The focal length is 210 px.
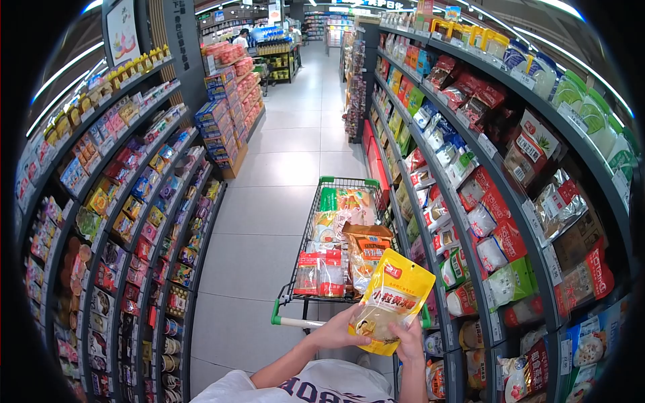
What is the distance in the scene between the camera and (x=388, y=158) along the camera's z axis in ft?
5.562

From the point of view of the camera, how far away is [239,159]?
2286 millimetres

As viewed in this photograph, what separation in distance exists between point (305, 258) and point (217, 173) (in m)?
1.646

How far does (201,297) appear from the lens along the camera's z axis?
1.429 m

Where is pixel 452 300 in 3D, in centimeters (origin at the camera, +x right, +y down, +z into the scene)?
(53.3, 39.1, 72.7)

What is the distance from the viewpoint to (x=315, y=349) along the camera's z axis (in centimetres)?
37.1

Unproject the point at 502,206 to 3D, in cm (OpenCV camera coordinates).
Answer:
(60.5, -1.5, 53.7)

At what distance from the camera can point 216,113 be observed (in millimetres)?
1646

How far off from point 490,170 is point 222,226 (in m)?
2.057

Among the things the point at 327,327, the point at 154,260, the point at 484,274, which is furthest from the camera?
the point at 154,260

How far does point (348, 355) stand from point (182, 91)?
2.746 metres

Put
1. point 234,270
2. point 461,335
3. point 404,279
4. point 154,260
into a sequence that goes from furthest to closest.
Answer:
point 234,270, point 154,260, point 461,335, point 404,279

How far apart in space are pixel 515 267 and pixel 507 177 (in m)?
0.278

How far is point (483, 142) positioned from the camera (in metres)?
0.526

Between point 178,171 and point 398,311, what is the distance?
181.5cm

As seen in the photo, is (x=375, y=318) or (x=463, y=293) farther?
(x=463, y=293)

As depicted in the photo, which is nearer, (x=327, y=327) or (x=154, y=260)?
(x=327, y=327)

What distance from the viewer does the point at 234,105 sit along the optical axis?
6.244 ft

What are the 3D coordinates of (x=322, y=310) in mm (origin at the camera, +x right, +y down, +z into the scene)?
(-56, 753, 1437)

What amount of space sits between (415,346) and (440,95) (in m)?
0.987

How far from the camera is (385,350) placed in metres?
0.384

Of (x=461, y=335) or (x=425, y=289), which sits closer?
(x=425, y=289)

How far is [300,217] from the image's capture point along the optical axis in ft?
6.264
